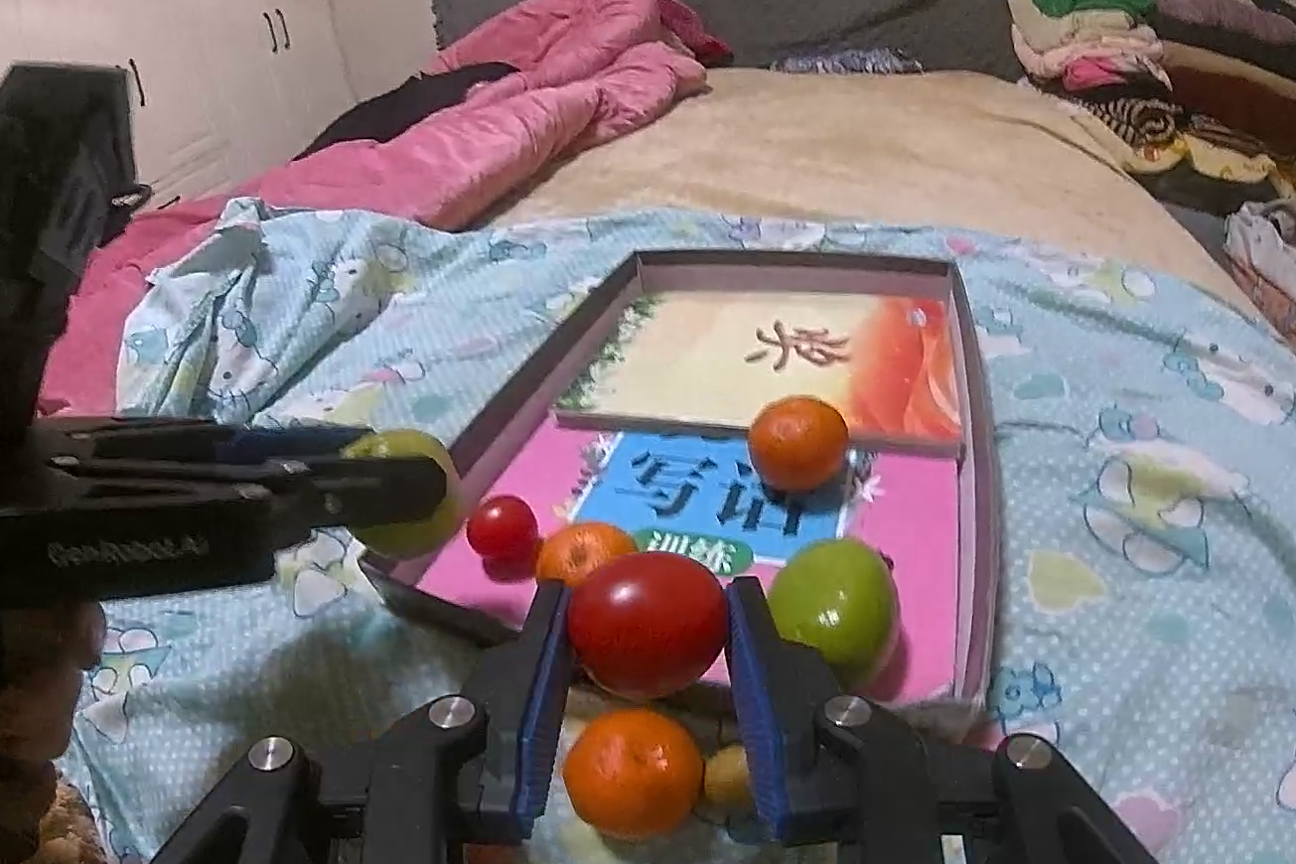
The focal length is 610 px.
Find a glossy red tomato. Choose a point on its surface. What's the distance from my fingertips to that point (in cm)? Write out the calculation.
Where the fingertips would meet: at (658, 606), depth ≈ 12.9 cm
Glossy red tomato: at (646, 623), depth ≈ 10.3 cm
Forward = object depth - fingertip depth = 10.3 - 12.9 = -2.6 cm
Right of the fingertips ≈ -0.2 cm
Down from the fingertips ≈ -0.4 cm
Total distance = √(forward² + right² + down²) = √((-2.6)² + (-0.2)² + (-0.4)²) = 2.6 cm
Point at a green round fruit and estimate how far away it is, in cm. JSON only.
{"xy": [833, 596], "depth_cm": 16.7}
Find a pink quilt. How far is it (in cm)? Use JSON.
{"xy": [480, 139], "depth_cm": 70.2}
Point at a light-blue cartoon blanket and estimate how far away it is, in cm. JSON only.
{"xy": [1153, 511], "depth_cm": 19.3}
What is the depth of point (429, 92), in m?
1.294
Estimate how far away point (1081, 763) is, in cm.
13.3
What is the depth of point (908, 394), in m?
0.277
